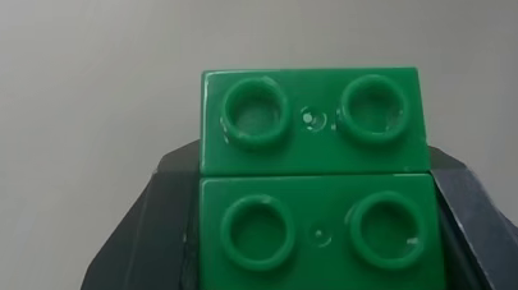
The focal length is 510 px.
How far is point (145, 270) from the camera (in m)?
0.062
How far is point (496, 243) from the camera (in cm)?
6.5
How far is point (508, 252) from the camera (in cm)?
6.4
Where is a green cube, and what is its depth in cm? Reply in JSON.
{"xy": [337, 120], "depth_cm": 7.5}
